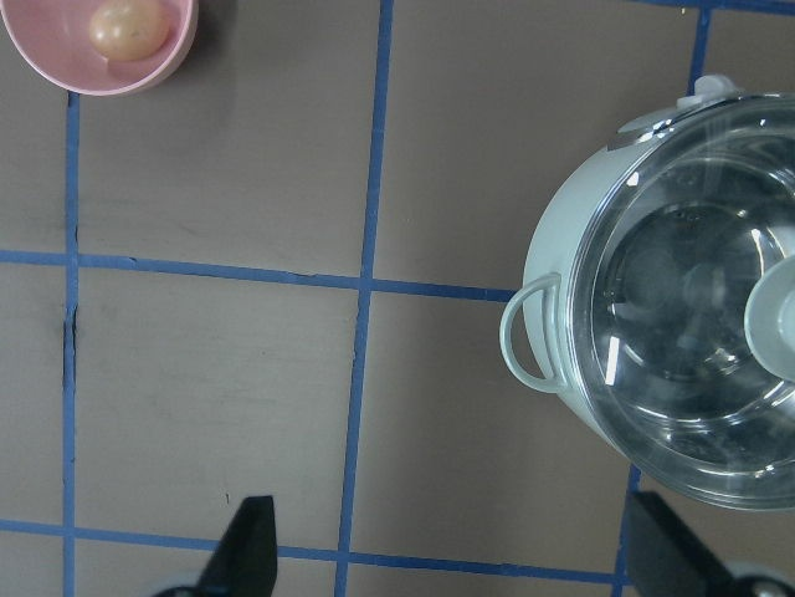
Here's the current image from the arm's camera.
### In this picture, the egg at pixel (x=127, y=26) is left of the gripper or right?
I'm going with left.

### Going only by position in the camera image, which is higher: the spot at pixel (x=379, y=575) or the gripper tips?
The gripper tips are higher in the camera image.

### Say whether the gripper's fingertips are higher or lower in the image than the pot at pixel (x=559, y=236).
The gripper's fingertips are lower in the image.

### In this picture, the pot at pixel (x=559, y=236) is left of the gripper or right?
I'm going with right.

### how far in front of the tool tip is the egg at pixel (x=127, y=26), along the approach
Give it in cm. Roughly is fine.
About 28 cm.

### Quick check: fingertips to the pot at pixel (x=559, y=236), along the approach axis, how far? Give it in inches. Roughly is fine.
About 8 in along the axis.

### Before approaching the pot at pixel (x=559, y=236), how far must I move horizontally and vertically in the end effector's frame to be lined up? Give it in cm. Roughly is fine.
Move 9 cm to the right and 7 cm up.

